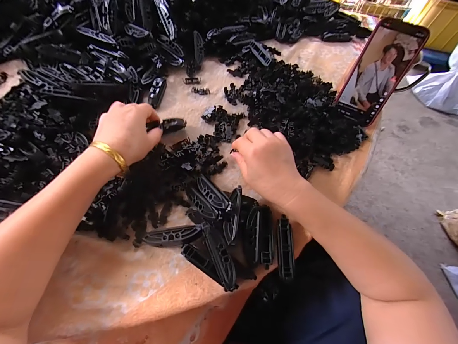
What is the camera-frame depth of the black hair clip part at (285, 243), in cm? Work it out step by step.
Edges: (283, 214), (287, 280)
True size across the line of sight ~ 8.6 cm
Size in the image = sqrt((287 - 283)**2 + (280 - 214)**2) = 66 px
Focal length ~ 220 px
Depth = focal length * true size / size in the image = 220 * 8.6 / 66 = 28.7 cm
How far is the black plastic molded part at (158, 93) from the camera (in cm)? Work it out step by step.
Edges: (164, 78), (152, 107)
True size across the line of sight ~ 5.8 cm
Size in the image = sqrt((164 - 152)**2 + (107 - 78)**2) = 31 px
Depth = focal length * true size / size in the image = 220 * 5.8 / 31 = 41.2 cm
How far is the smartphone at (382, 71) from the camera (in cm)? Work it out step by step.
Edges: (416, 24), (358, 123)
True size across the line of sight ~ 19.2 cm
Size in the image = sqrt((416 - 358)**2 + (123 - 24)**2) = 115 px
Depth = focal length * true size / size in the image = 220 * 19.2 / 115 = 36.7 cm
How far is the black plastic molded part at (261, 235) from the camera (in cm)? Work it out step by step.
Edges: (258, 205), (261, 264)
True size across the line of sight ~ 7.7 cm
Size in the image = sqrt((261 - 258)**2 + (264 - 205)**2) = 59 px
Depth = focal length * true size / size in the image = 220 * 7.7 / 59 = 28.7 cm
